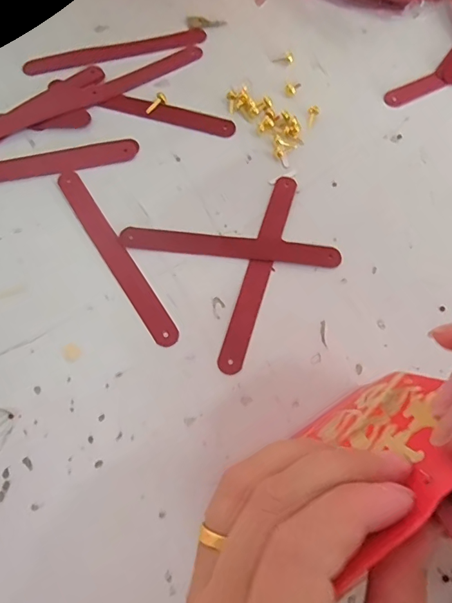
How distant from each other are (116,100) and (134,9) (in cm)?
9.3

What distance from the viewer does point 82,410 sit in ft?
0.760

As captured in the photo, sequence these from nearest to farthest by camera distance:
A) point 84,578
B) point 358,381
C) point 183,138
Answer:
1. point 84,578
2. point 358,381
3. point 183,138

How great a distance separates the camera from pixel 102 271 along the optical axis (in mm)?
261

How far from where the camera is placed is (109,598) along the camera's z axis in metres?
0.204

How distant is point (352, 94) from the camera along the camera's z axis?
1.023 feet

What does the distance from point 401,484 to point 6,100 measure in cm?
32.8

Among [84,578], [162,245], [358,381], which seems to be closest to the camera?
[84,578]

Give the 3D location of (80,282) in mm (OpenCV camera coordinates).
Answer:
(-85, -11, 258)

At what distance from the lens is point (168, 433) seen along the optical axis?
23.0 cm

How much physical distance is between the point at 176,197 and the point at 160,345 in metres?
0.096

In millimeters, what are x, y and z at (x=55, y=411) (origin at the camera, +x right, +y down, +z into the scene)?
(-89, 57, 231)

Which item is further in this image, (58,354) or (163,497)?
(58,354)

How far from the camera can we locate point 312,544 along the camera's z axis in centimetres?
10.9

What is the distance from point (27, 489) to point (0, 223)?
6.07 inches

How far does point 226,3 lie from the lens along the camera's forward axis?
34.0cm

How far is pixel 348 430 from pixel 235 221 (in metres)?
0.147

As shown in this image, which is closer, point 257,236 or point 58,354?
point 58,354

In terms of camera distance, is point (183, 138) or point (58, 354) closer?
point (58, 354)

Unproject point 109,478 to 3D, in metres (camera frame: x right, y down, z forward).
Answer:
(-0.058, 0.088, 0.221)

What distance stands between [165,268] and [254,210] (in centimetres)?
6.7

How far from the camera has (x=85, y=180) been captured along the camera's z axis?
11.07 inches

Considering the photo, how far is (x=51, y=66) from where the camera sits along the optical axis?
1.031ft
